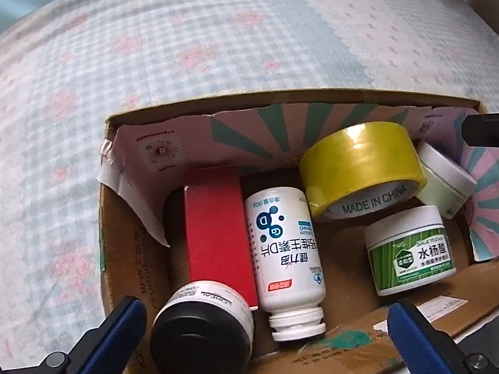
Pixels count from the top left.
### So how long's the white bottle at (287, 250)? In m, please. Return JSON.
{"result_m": 0.109}

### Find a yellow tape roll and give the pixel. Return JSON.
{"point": [361, 169]}

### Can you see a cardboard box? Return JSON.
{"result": true}

